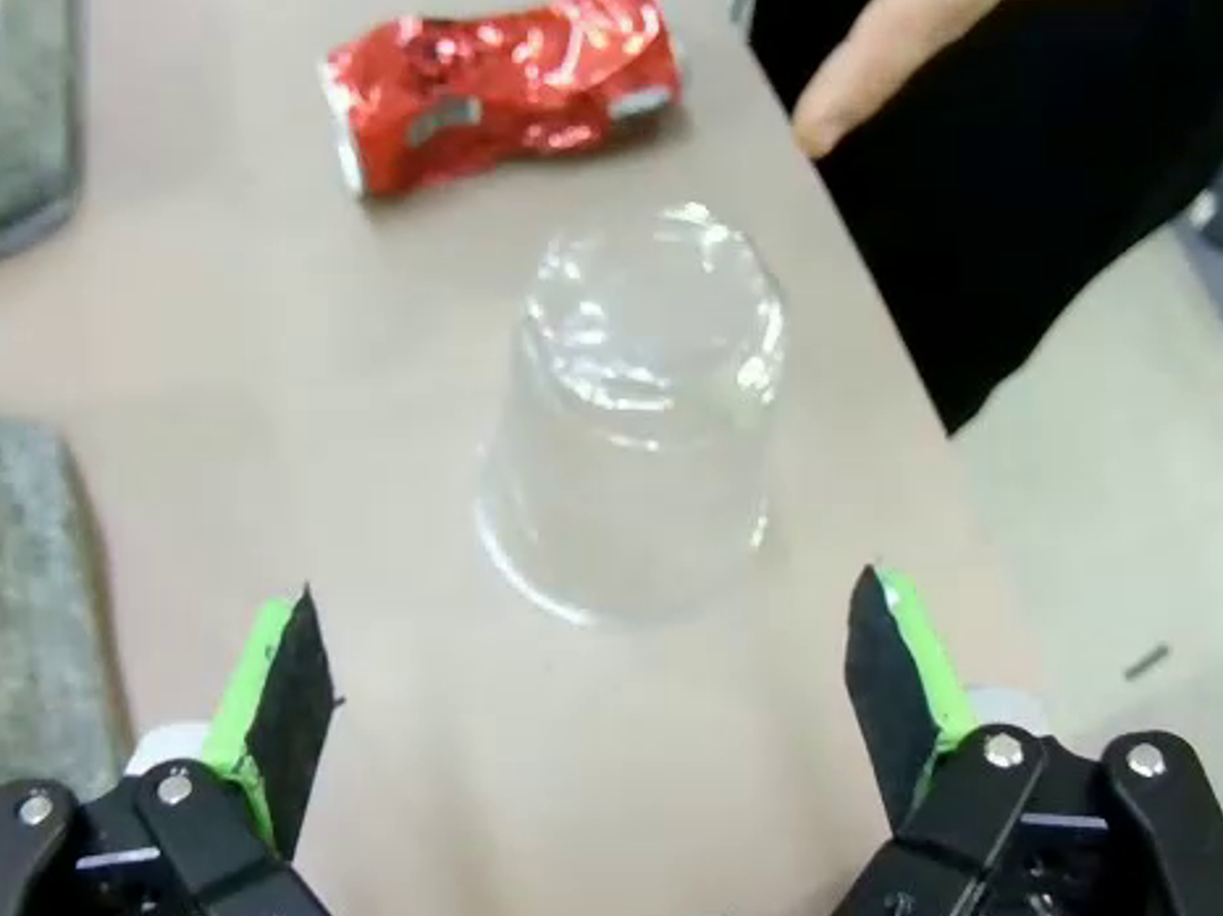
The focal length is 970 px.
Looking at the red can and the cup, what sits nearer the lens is the cup.
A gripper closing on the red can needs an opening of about 52 millimeters.
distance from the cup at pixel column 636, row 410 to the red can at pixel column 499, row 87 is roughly 169 millimeters
